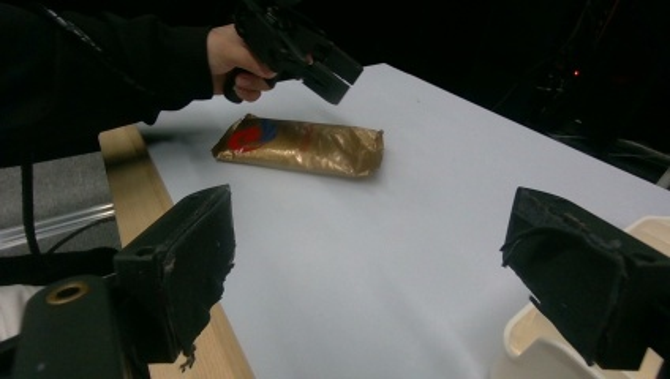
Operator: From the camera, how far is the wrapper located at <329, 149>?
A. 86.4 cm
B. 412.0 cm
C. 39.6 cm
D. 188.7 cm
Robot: C.
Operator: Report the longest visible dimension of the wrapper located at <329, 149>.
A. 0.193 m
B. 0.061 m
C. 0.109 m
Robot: A.
